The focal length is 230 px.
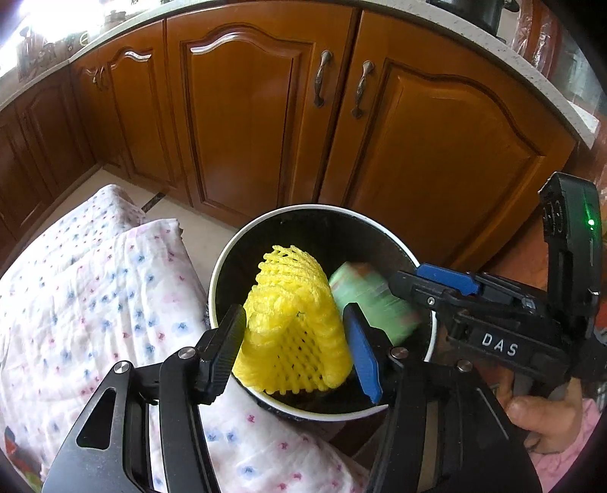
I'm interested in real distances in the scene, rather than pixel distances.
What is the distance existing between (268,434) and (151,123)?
2.726ft

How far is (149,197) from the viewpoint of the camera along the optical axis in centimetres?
92.7

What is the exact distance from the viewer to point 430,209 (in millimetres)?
423

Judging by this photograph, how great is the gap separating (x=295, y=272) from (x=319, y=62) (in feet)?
1.217

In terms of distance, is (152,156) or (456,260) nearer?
(456,260)

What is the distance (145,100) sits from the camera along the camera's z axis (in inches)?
20.14

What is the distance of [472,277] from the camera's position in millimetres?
148

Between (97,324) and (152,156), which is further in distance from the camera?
(152,156)

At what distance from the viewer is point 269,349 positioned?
0.115 m

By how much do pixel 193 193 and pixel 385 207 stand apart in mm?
622

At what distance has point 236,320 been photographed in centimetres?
10.2

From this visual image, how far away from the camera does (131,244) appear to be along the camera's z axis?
21.4cm

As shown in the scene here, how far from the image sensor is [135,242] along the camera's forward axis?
0.217 m

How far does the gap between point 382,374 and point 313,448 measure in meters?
0.128

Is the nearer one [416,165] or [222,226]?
[416,165]

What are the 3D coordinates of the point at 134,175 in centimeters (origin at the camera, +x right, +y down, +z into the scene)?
(-73.7, -34.6, 87.6)

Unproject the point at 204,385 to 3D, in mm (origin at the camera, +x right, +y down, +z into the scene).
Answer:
(-29, 46, 65)
